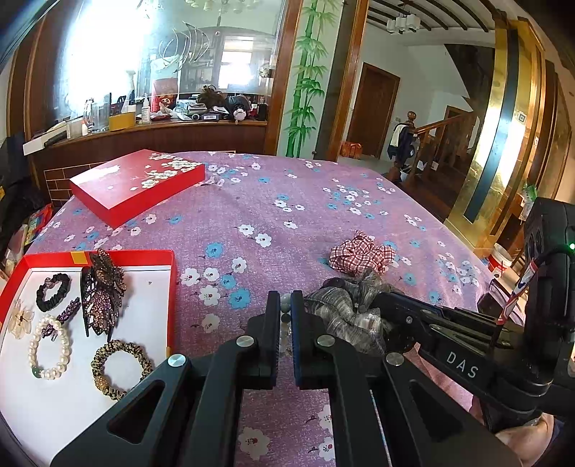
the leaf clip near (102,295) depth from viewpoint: 5.7 in
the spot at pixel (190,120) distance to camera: 24.5 in
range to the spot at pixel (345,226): 14.7 in
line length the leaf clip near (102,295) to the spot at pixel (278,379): 6.8 in
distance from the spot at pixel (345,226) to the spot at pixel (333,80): 28.6 in
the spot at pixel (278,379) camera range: 6.2 in
